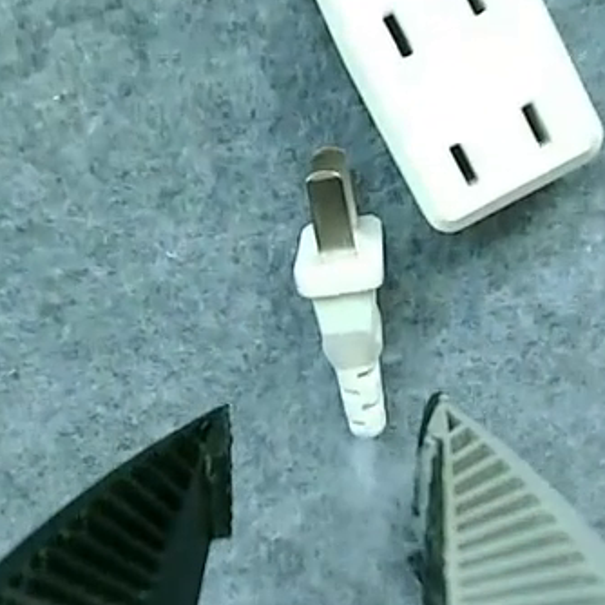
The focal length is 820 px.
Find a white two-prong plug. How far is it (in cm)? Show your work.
Position in the image: (339, 272)
Edges: (337, 149), (340, 390)
Size in pixels = sqrt((340 - 337)**2 + (390 - 149)**2) = 241 px
Physical size ~ 4.3 cm
Distance from the camera = focal length * physical size / size in pixels = 820 * 4.3 / 241 = 14.6 cm
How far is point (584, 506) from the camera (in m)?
0.165
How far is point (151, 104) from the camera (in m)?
0.144
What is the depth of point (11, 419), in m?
0.162
